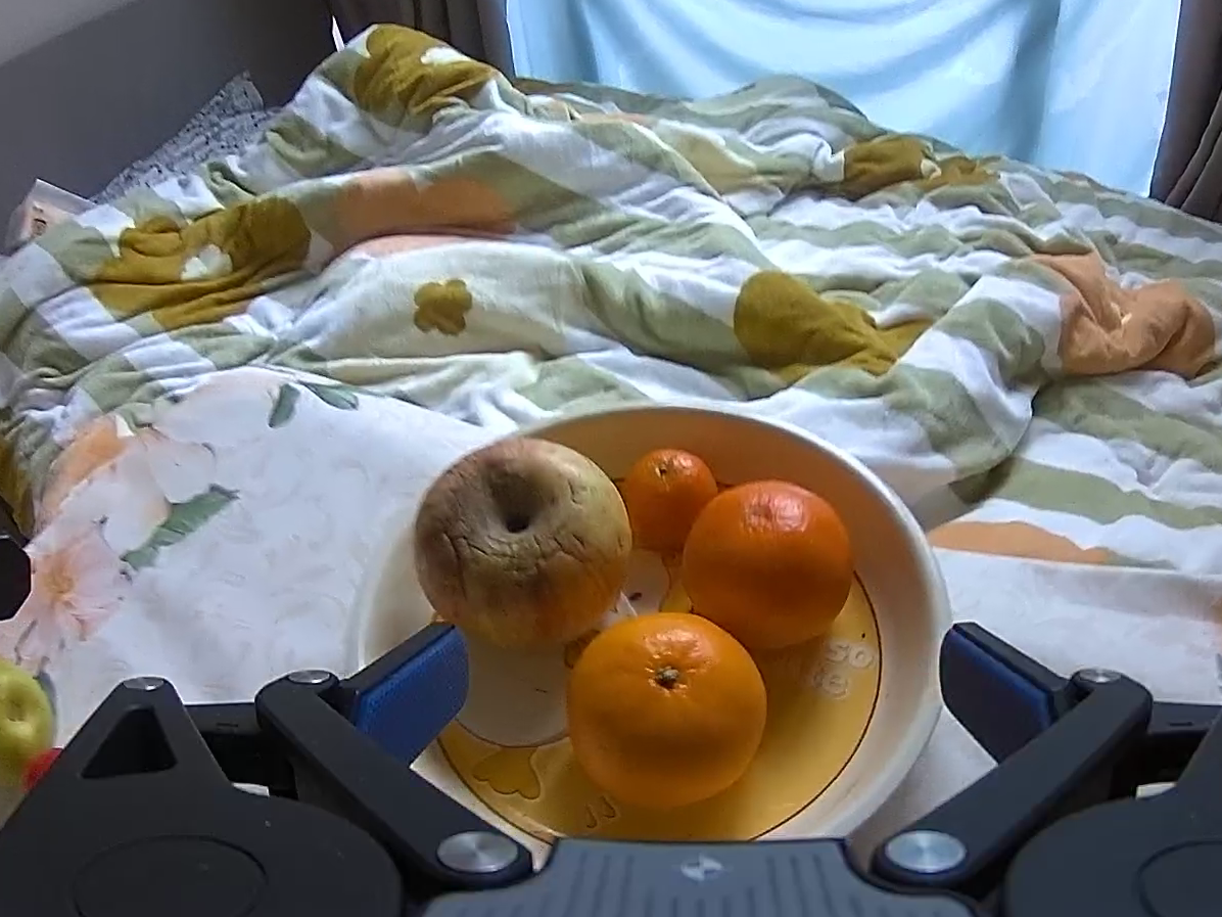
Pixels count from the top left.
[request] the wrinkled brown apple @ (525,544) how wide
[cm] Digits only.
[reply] 6.9
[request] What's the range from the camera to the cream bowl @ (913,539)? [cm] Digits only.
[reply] 25.0
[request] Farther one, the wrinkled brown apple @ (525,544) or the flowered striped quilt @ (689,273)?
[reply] flowered striped quilt
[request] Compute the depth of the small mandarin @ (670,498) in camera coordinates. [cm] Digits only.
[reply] 27.3
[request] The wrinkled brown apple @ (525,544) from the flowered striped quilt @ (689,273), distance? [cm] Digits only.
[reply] 53.6
